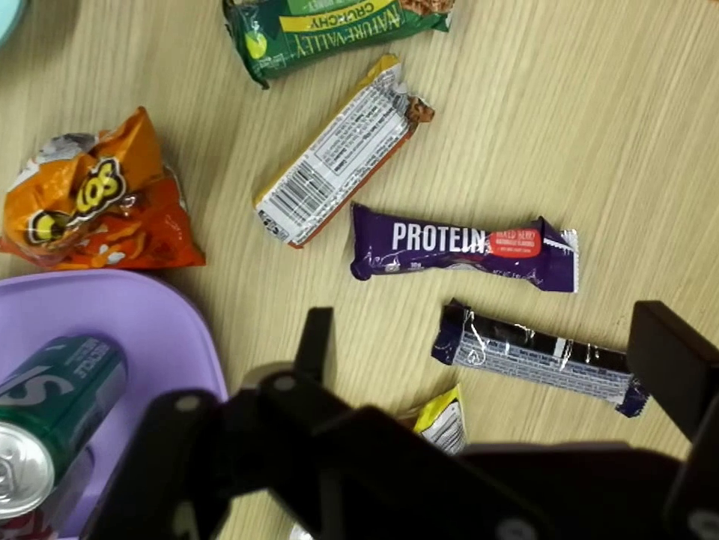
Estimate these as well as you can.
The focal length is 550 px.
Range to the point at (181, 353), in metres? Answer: 0.372
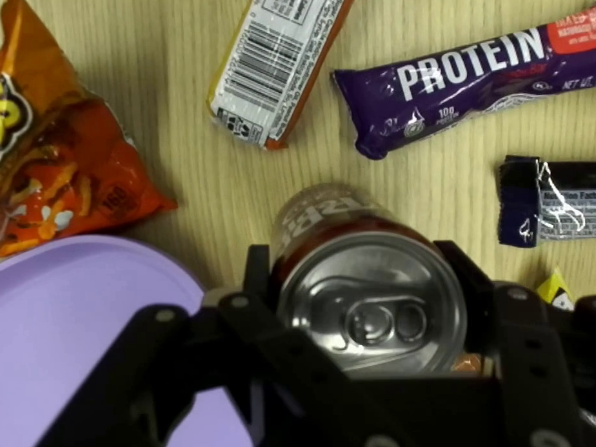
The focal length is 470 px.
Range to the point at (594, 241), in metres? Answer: 0.250
